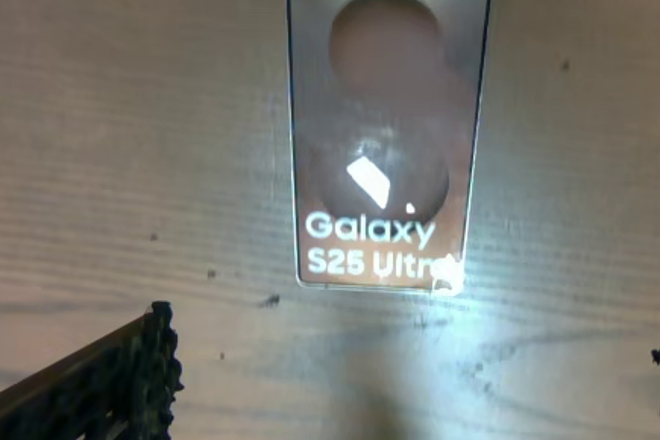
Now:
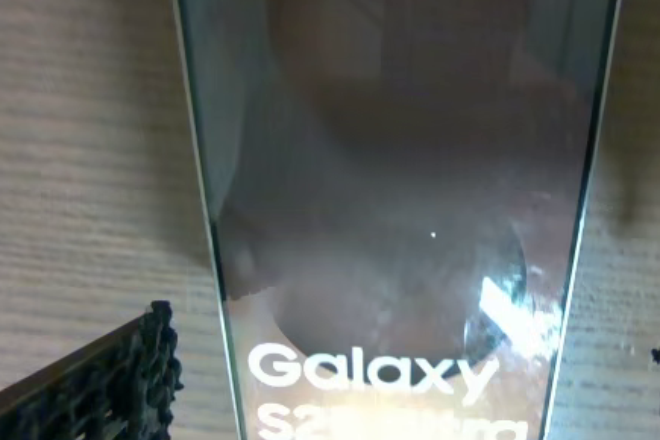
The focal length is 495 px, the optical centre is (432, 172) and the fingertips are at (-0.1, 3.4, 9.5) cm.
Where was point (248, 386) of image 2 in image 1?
[304, 237]
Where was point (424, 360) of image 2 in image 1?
[397, 221]
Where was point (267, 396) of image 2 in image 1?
[314, 243]
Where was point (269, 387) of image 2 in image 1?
[315, 238]
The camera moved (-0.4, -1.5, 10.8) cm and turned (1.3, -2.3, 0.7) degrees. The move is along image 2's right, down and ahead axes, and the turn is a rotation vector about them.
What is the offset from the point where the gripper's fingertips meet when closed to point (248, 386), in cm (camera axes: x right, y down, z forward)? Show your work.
In image 1: (304, 237)
Lens distortion: small
With the camera's turn undone = (304, 237) rotated by (-1.3, 2.3, -0.7) degrees = (325, 249)
Parallax in y = 249 - 386 = -137 px
Pixels from centre = 249 - 172 = 77 px
Depth = (focal length * move down - pixels from centre * move ahead) / parallax = (495 * (-1.5) - 77 * 10.8) / (-137) = (-742.5 - 831.6) / (-137) = -1574.1 / (-137) = 11.5 cm
Right of the camera = (x - centre x) * depth / focal length = (248 - 432) * 11.5 / 495 = -4.3 cm
Down from the camera = (y - centre y) * depth / focal length = (386 - 172) * 11.5 / 495 = 5.0 cm
Offset = (right, down, depth) - fingertips = (-4.3, 5.0, 11.5) - (-0.1, 3.4, 9.5) = (-4.2, 1.6, 2.0) cm
Is that point where the fingertips would close? no
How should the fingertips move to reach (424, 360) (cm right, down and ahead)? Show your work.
In image 1: (397, 221)
Lens distortion: small
With the camera's turn undone = (397, 221) rotated by (-1.3, 2.3, -0.7) degrees = (418, 233)
Parallax in y = 233 - 360 = -127 px
Pixels from centre = 233 - 172 = 61 px
Depth = (focal length * move down - pixels from centre * move ahead) / parallax = (495 * (-1.5) - 61 * 10.8) / (-127) = (-742.5 - 658.8) / (-127) = -1401.3 / (-127) = 11.0 cm
Right of the camera = (x - centre x) * depth / focal length = (424 - 432) * 11.0 / 495 = -0.2 cm
Down from the camera = (y - centre y) * depth / focal length = (360 - 172) * 11.0 / 495 = 4.2 cm
Offset = (right, down, depth) - fingertips = (-0.2, 4.2, 11.0) - (-0.1, 3.4, 9.5) = (-0.1, 0.8, 1.5) cm
Is that point where the fingertips would close? maybe
